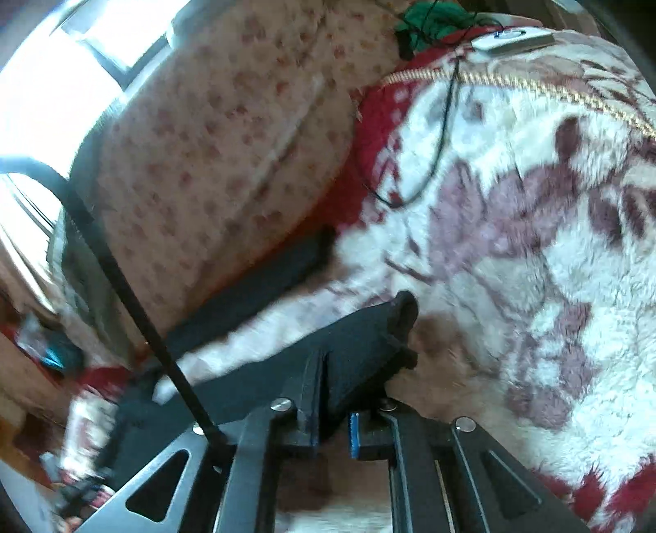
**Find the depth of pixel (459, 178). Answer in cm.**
14.5 centimetres.

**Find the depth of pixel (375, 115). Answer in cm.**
25.8 centimetres.

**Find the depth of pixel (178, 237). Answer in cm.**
44.1 centimetres.

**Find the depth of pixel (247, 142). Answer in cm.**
37.8 centimetres.

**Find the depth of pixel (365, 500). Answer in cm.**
10.6 centimetres.

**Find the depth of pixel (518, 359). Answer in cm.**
10.0 centimetres.

